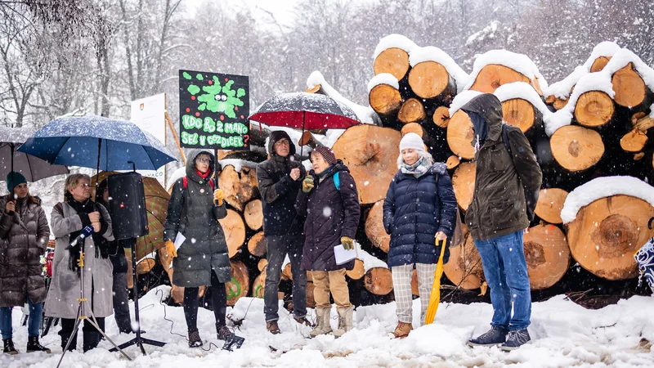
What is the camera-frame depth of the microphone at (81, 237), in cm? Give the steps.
Edge pixels: (66, 248), (92, 227)
Physical size across the view ≈ 27.4 cm
Size in the image = √((92 - 66)² + (248 - 227)²) = 33 px
Focal length ≈ 490 px
Distance = focal length · physical size / size in the image = 490 · 27.4 / 33 = 406.8 cm
